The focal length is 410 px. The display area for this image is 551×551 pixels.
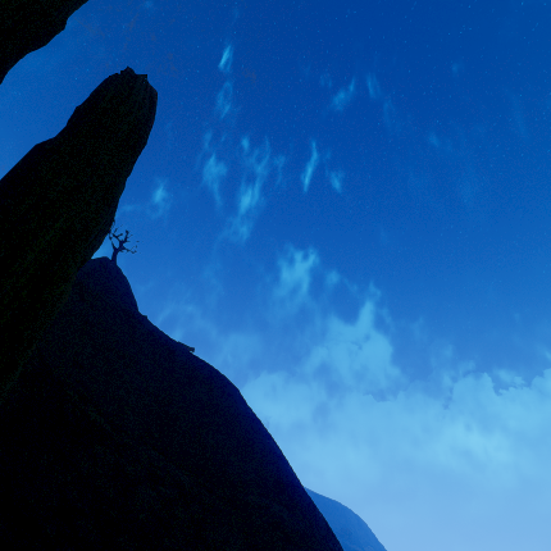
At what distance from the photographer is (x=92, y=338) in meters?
14.8

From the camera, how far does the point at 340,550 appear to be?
53.7 feet

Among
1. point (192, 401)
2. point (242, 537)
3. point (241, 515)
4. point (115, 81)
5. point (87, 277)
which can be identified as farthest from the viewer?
point (87, 277)

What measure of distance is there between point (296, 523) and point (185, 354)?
976 cm

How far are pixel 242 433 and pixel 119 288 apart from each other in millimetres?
13836

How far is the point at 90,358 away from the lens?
14.2 meters

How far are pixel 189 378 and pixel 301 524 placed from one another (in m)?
8.15

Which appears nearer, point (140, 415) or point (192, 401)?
point (140, 415)

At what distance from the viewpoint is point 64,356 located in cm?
1278

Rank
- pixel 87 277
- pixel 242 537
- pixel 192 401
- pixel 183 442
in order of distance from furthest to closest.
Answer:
pixel 87 277, pixel 192 401, pixel 183 442, pixel 242 537

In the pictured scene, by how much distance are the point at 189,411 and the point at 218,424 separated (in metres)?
1.47

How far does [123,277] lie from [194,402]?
1392 centimetres

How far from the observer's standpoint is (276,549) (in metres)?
13.4

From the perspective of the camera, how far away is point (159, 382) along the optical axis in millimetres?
18260

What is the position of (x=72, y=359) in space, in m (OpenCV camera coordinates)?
(-6.51, 2.74, 13.19)

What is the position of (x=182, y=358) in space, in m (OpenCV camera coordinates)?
(-4.75, 4.31, 20.98)

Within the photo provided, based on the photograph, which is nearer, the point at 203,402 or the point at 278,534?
the point at 278,534

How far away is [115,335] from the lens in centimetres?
1643

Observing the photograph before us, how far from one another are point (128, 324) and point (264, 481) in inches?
350

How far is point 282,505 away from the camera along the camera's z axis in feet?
52.9

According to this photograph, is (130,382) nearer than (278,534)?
No

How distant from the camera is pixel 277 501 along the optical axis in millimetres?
16363

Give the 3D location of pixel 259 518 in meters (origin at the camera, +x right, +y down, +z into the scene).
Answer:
(-0.55, 8.33, 14.00)
